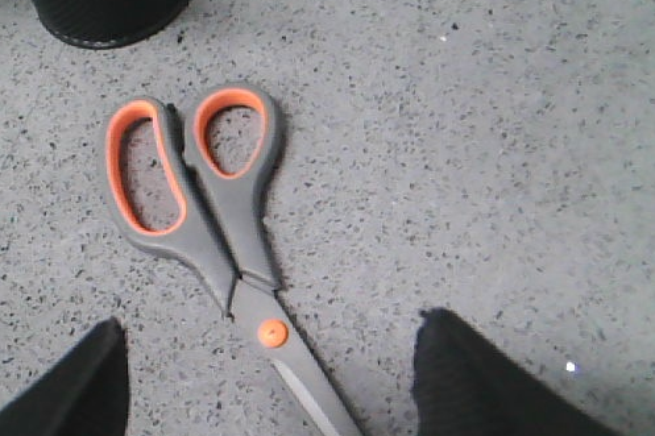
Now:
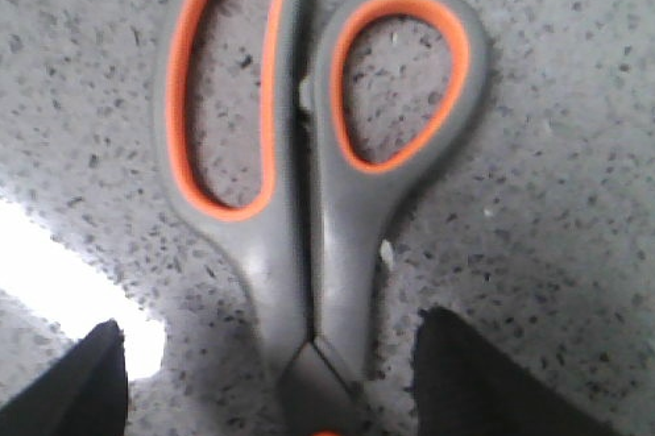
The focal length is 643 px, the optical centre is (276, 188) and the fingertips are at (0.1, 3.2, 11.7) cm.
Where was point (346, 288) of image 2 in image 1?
[248, 242]
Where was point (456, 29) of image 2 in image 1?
[255, 99]
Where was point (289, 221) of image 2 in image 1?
[202, 219]
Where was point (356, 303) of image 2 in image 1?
[255, 245]
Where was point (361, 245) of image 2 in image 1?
[247, 216]
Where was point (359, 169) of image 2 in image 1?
[228, 179]
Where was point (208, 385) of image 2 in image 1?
[193, 337]
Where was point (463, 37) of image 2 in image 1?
[259, 101]
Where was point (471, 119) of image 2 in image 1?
[281, 136]
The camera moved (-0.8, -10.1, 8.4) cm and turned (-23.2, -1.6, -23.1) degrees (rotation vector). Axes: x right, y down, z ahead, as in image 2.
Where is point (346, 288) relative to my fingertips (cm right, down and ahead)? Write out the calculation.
Match in image 1: (248, 242)
Lens distortion: small
Without the rotation = (248, 242) rotated by (23.2, 1.6, 23.1) degrees = (299, -31)
Parallax in y = -31 - 288 = -319 px
Pixels from centre = -31 - 188 = -219 px
Depth = (focal length * move down - pixels from centre * move ahead) / parallax = (643 * (-10.1) - (-219) * 8.4) / (-319) = (-6494.3 - (-1839.6)) / (-319) = -4654.7 / (-319) = 14.6 cm
Right of the camera = (x - centre x) * depth / focal length = (346 - 276) * 14.6 / 643 = 1.6 cm
Down from the camera = (y - centre y) * depth / focal length = (288 - 188) * 14.6 / 643 = 2.3 cm
Offset = (right, down, depth) - fingertips = (1.6, 2.3, 14.6) - (0.1, 3.2, 11.7) = (1.5, -0.9, 2.9) cm
Would the fingertips close on that exact spot? no
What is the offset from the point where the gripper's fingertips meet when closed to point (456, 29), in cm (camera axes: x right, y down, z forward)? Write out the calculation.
Match in image 1: (255, 99)
Lens distortion: small
Without the rotation = (255, 99) rotated by (23.2, 1.6, 23.1) degrees = (371, -189)
Parallax in y = -189 - 29 = -218 px
Pixels from centre = -189 - 188 = -377 px
Depth = (focal length * move down - pixels from centre * move ahead) / parallax = (643 * (-10.1) - (-377) * 8.4) / (-218) = (-6494.3 - (-3166.8)) / (-218) = -3327.5 / (-218) = 15.3 cm
Right of the camera = (x - centre x) * depth / focal length = (456 - 276) * 15.3 / 643 = 4.3 cm
Down from the camera = (y - centre y) * depth / focal length = (29 - 188) * 15.3 / 643 = -3.8 cm
Offset = (right, down, depth) - fingertips = (4.3, -3.8, 15.3) - (0.1, 3.2, 11.7) = (4.2, -7.0, 3.6) cm
Would the fingertips close on that exact spot? no
